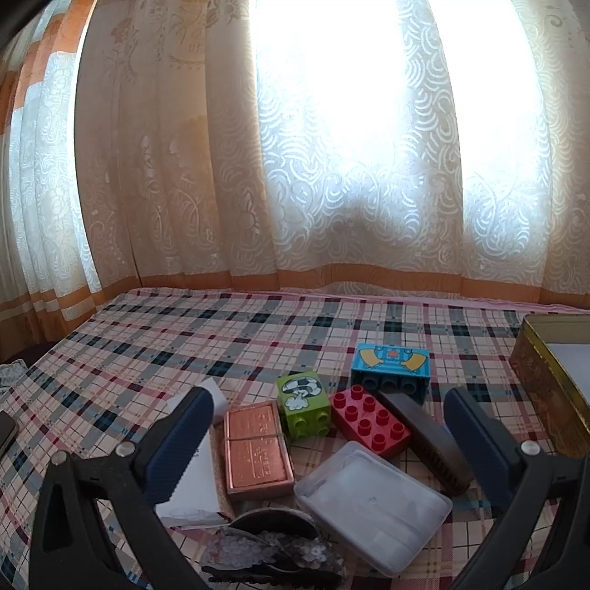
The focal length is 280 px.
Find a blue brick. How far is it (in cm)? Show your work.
Location: (390, 370)
Edges: (353, 357), (429, 379)
Size in pixels = √((429 - 353)² + (379 - 357)²) = 79 px
Actual size ≈ 6.3 cm
Distance from the camera = focal length · actual size / size in pixels = 280 · 6.3 / 79 = 22.3 cm
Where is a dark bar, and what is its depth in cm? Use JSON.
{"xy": [426, 440], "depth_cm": 15.5}
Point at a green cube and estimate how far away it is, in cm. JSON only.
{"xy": [302, 402], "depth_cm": 18.1}
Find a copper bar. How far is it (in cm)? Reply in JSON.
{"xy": [256, 449], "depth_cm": 16.0}
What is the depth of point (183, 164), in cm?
34.3
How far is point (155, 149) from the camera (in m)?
0.33
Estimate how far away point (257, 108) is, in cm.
27.8
